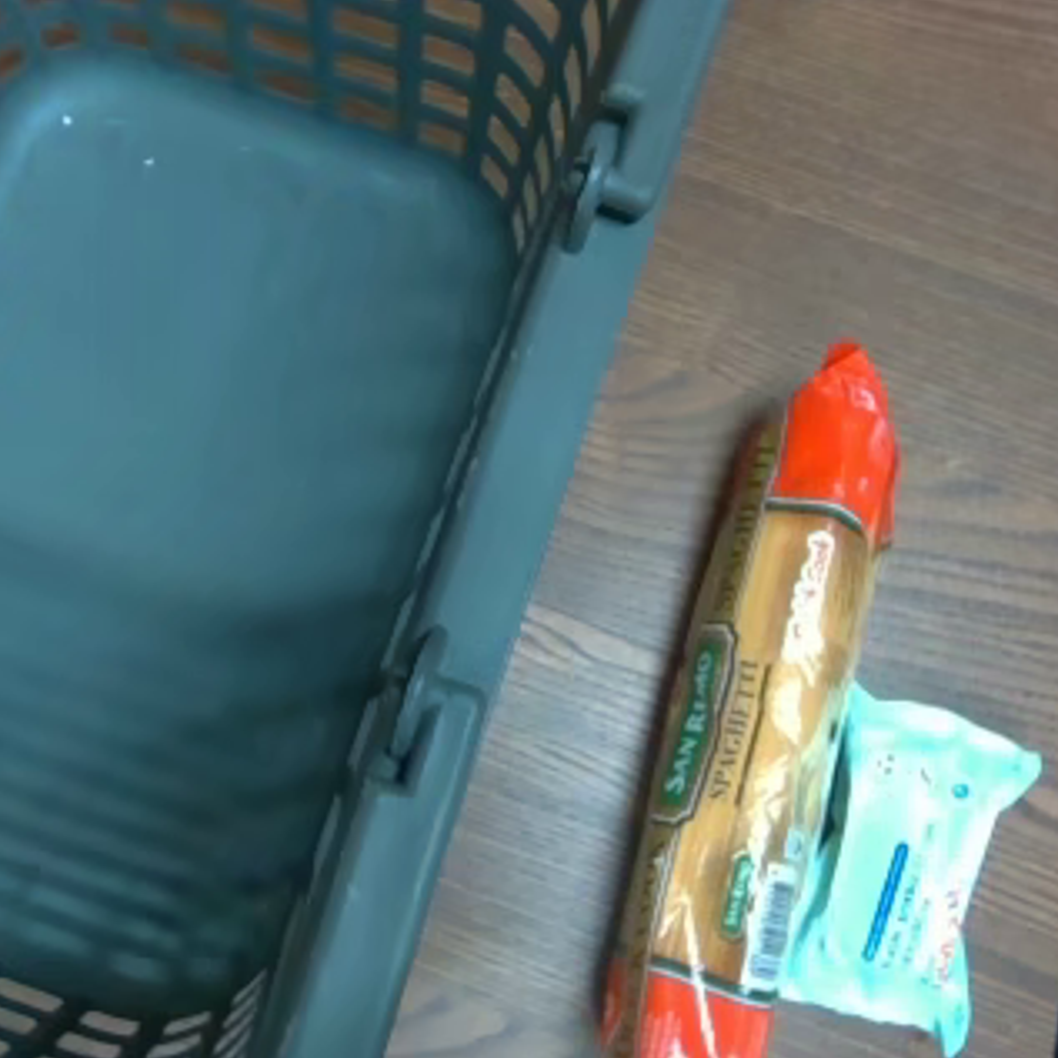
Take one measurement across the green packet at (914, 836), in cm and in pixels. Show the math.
True span ≈ 12.4 cm
Opposite edges: (865, 1016), (949, 711)
Span in pixels = √((949 − 865)² + (1016 − 711)²) = 316 px
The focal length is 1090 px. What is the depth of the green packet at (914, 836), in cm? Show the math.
Distance = focal length × true span / span in pixels = 1090 × 12.4 / 316 = 42.8 cm
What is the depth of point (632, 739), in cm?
45.1
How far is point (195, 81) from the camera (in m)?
0.455
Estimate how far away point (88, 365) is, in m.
0.441
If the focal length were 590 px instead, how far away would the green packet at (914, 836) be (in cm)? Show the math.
Distance = focal length × true span / span in pixels = 590 × 12.4 / 316 = 23.2 cm
